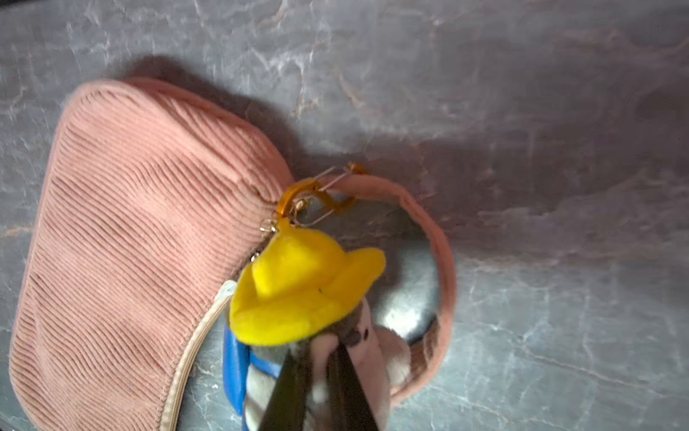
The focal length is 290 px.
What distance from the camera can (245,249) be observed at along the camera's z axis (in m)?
0.14

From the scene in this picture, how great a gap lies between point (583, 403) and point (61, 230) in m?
0.30

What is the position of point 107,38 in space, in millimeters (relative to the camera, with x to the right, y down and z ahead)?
(-152, -106, 163)

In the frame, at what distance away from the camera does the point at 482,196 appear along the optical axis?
14.2cm

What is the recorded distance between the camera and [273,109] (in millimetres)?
152

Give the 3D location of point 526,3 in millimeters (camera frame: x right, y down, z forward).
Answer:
(75, -83, 125)

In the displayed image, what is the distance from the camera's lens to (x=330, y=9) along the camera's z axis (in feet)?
0.45

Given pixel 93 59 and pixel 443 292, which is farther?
pixel 93 59

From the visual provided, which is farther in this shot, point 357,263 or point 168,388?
point 168,388

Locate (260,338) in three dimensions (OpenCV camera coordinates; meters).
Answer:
(-0.024, 0.032, 0.081)

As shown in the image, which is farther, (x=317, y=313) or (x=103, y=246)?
(x=103, y=246)

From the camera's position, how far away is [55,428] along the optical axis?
191mm

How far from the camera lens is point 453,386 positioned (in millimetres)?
160

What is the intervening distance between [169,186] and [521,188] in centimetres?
17.1

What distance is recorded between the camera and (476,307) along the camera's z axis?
0.496 ft

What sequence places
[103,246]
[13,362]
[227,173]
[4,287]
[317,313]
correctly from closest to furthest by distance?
1. [317,313]
2. [227,173]
3. [103,246]
4. [13,362]
5. [4,287]

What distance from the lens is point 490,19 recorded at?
0.420 ft

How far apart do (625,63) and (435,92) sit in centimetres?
7.0

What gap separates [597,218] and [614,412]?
83 mm

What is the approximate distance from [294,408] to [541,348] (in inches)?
5.07

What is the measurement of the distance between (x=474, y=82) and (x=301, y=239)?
10.4 centimetres

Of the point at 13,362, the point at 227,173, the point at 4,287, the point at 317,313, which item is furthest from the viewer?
the point at 4,287

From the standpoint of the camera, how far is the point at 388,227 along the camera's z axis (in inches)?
5.98
